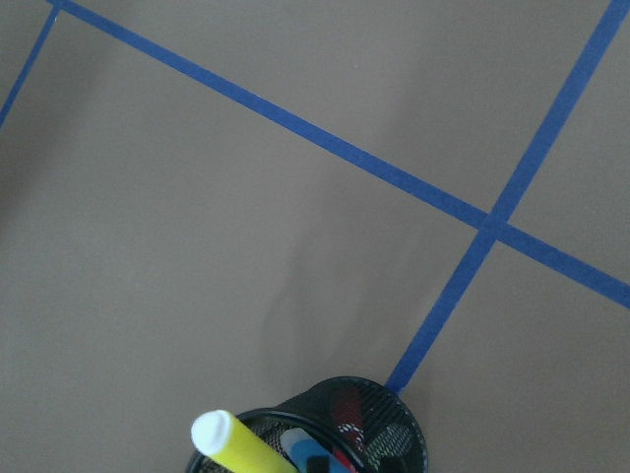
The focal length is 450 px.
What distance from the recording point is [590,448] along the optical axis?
21.6cm

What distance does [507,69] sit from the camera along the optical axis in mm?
249

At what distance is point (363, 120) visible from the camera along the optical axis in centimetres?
27.6

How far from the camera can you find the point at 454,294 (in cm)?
24.6

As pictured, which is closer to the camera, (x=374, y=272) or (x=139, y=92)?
(x=374, y=272)

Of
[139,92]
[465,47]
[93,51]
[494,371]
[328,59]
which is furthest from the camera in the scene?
[93,51]

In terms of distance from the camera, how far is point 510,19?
9.92 inches

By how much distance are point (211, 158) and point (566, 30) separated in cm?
22.5

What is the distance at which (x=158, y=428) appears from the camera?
0.998 feet

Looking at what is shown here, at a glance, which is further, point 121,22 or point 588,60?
point 121,22

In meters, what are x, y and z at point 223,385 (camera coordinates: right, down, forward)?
(-0.058, 0.096, 0.290)

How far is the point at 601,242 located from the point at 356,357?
5.52 inches

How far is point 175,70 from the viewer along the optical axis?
0.334 m

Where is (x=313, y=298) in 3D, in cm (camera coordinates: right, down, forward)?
(-0.1, 3.8, 27.5)

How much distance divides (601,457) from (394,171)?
0.577 feet

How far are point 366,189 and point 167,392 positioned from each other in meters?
0.189

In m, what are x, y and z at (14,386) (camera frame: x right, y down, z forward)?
(-0.238, 0.120, 0.357)

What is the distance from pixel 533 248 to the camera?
0.235m

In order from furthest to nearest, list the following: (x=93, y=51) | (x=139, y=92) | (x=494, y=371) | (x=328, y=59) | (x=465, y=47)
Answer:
(x=93, y=51) → (x=139, y=92) → (x=328, y=59) → (x=465, y=47) → (x=494, y=371)

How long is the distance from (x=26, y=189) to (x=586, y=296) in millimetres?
411

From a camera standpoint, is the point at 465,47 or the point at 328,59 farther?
the point at 328,59

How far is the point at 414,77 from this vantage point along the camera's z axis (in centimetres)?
26.8

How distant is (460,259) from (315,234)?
86 millimetres
